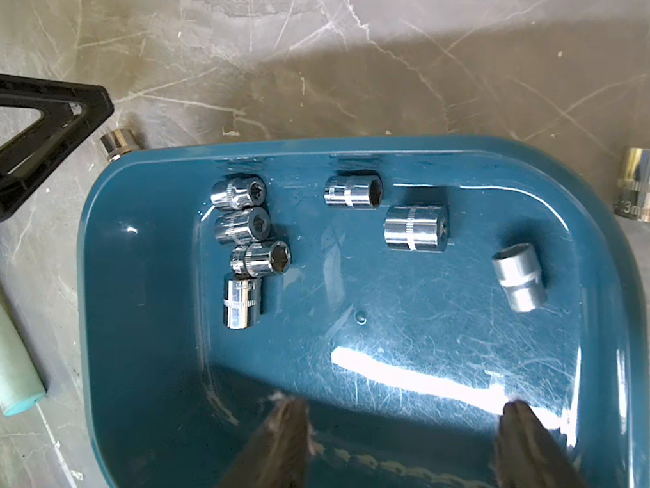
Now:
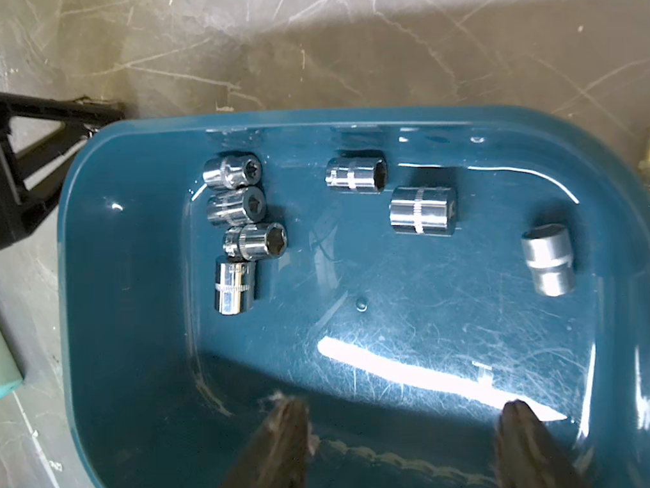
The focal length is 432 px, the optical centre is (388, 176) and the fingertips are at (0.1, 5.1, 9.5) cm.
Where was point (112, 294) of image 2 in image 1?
[128, 311]
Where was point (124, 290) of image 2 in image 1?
[139, 307]
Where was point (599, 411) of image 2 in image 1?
[585, 418]
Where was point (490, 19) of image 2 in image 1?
[475, 46]
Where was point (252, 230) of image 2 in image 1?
[257, 248]
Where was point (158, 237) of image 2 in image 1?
[171, 256]
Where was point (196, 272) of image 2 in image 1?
[206, 289]
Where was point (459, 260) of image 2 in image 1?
[451, 275]
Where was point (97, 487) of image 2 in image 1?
out of view
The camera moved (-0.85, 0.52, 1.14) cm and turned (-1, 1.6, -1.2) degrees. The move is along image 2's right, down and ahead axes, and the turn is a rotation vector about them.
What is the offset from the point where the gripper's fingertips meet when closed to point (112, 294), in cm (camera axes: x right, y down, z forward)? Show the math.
Match in image 1: (128, 311)
Lens distortion: small
With the camera's turn undone = (128, 311) rotated by (1, -1.6, 1.2) degrees = (110, 299)
Disparity in y = 299 - 294 = 5 px, too small to triangulate
Depth by eye: about 21.3 cm
Right of the camera: about -13.6 cm
Down from the camera: about 5.4 cm
From the fingertips = (right, down, depth) - fingertips = (-13.6, 5.4, 21.3) - (0.1, 5.1, 9.5) = (-13.7, 0.3, 11.8) cm
Between the fingers? no
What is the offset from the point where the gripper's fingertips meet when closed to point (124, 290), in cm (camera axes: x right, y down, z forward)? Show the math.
Match in image 1: (139, 307)
Lens distortion: small
With the camera's turn undone = (139, 307) rotated by (1, -1.6, 1.2) degrees = (121, 296)
Disparity in y = 296 - 290 = 6 px, too small to triangulate
Depth by eye: about 21.9 cm
Right of the camera: about -13.4 cm
Down from the camera: about 5.4 cm
From the fingertips = (right, down, depth) - fingertips = (-13.4, 5.4, 21.9) - (0.1, 5.1, 9.5) = (-13.5, 0.3, 12.4) cm
Between the fingers? no
